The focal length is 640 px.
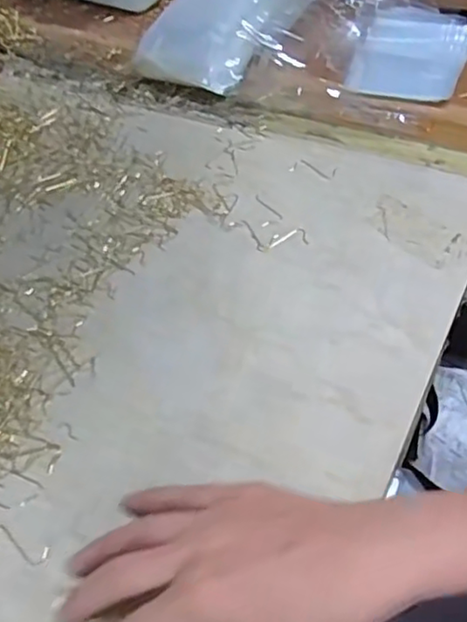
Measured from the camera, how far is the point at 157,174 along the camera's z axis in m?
0.521

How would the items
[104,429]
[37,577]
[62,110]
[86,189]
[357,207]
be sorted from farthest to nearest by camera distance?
[62,110] → [86,189] → [357,207] → [104,429] → [37,577]

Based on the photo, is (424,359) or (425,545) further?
(424,359)

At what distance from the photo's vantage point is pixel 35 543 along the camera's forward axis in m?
0.363

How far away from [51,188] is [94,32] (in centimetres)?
23.6

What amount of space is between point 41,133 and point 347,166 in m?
0.277

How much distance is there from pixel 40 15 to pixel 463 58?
463mm

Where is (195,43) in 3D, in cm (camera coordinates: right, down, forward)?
(-3.3, -23.7, 55.8)

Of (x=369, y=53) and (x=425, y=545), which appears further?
(x=369, y=53)

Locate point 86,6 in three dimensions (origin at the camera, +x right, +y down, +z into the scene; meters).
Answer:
(-0.157, -0.333, 0.701)

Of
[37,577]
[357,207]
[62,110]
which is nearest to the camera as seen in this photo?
[37,577]

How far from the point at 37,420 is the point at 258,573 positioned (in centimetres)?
18.7

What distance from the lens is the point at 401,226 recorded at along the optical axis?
0.433 metres

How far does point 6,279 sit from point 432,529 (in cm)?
34.0

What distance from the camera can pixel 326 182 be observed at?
478mm

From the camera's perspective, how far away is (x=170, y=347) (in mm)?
420

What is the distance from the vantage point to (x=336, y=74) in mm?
544

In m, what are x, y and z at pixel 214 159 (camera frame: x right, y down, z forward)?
(-0.014, -0.125, 0.520)

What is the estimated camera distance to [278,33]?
1.790ft

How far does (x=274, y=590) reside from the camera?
0.274 metres

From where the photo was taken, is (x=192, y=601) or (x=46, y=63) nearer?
(x=192, y=601)

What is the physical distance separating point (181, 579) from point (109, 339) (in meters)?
0.181

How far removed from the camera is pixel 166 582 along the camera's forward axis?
299 millimetres
